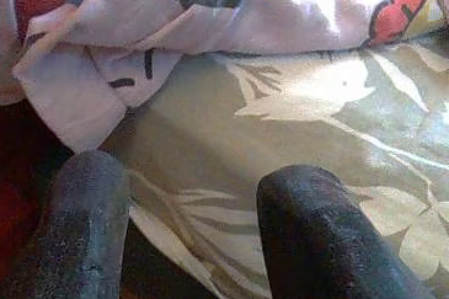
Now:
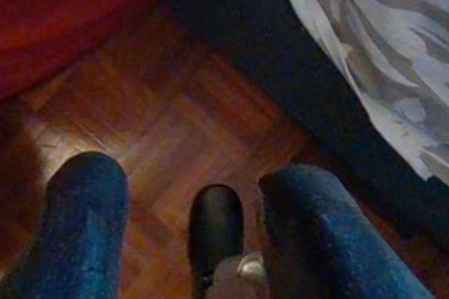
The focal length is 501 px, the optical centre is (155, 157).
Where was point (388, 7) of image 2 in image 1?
[228, 234]
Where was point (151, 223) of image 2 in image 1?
out of view
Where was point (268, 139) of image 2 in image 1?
out of view
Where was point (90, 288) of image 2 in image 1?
on the gripper
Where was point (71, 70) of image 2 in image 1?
out of view
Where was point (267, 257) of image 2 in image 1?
on the gripper
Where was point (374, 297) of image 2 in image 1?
on the gripper
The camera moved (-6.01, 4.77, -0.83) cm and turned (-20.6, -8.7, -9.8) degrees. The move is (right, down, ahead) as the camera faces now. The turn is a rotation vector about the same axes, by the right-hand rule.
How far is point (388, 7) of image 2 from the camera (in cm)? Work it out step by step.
Match in image 1: (228, 234)
Lens distortion: small
Corrected for the turn = (228, 234) rotated by (20.6, 8.7, 9.8) degrees = (310, 71)
Shift in x = 310 - 388 = -78 px
Pixels from centre = 310 - 155 = 155 px
Depth = (focal length * move right - pixels from centre * move ahead) / shift = (501 * (-6.01) - 155 * (-0.83)) / (-78) = (-3011.01 - (-128.65)) / (-78) = -2882.36 / (-78) = 37.0 cm
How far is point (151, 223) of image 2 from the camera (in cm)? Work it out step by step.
Match in image 1: out of view, so can't triangulate
Depth ~ 67.2 cm
